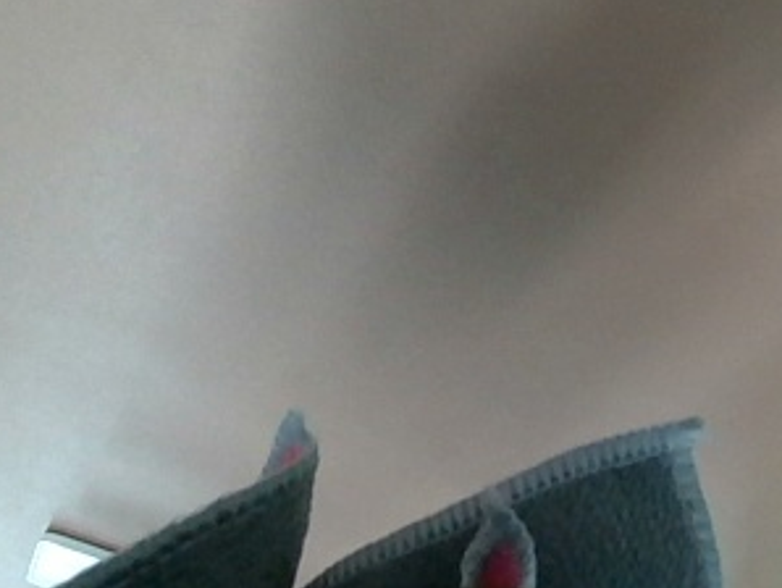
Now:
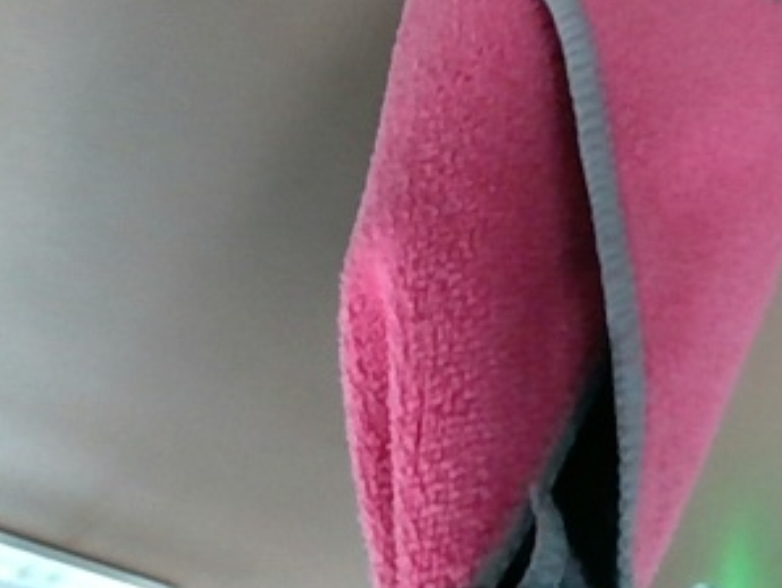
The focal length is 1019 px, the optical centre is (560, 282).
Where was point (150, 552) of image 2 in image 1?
hidden
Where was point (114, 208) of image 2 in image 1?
[265, 268]
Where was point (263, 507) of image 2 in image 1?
hidden
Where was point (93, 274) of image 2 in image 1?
[244, 327]
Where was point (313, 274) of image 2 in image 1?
[444, 324]
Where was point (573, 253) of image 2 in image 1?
moved
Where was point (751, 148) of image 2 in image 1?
moved
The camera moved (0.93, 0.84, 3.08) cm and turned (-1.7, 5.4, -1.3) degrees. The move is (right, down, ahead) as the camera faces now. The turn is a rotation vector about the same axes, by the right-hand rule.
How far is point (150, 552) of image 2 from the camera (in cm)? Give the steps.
Same point in image 1: hidden, so can't triangulate
Depth ≈ 78.5 cm
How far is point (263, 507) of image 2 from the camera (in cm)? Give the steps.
Same point in image 1: hidden, so can't triangulate
Depth ≈ 71.1 cm
